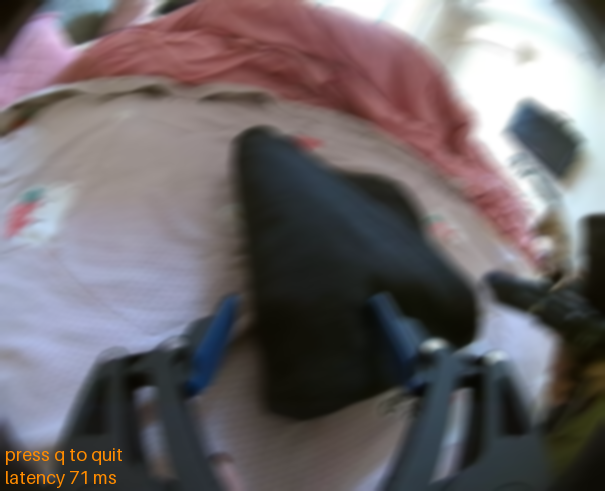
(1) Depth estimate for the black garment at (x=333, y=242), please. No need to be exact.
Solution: Relative to the camera, the black garment at (x=333, y=242) sits at a depth of 12cm.
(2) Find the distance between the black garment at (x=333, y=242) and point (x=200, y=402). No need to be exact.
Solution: In the real scene, the black garment at (x=333, y=242) and point (x=200, y=402) are separated by 11cm, point to point.
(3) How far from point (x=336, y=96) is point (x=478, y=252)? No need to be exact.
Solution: The real-world distance between point (x=478, y=252) and point (x=336, y=96) is approximately 51cm.
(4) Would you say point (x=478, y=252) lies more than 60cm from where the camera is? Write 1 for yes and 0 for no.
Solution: 0
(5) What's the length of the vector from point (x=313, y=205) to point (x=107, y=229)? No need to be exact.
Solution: Taking depth into account, point (x=313, y=205) and point (x=107, y=229) are 16cm apart.
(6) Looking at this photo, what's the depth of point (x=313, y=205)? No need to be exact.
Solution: The range from the camera to point (x=313, y=205) is 14cm.
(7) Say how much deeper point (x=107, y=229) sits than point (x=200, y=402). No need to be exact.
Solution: The depth of point (x=107, y=229) exceeds that of point (x=200, y=402) by 5cm.
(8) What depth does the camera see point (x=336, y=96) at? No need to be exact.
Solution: The distance from the camera to point (x=336, y=96) is 53cm.
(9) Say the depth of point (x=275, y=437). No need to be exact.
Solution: The depth of point (x=275, y=437) is 9cm.
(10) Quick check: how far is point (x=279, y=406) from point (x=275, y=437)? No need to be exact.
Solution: Between point (x=279, y=406) and point (x=275, y=437), the distance is 3cm.
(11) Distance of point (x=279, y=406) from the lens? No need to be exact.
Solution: Measured from the camera, point (x=279, y=406) is 8cm away.
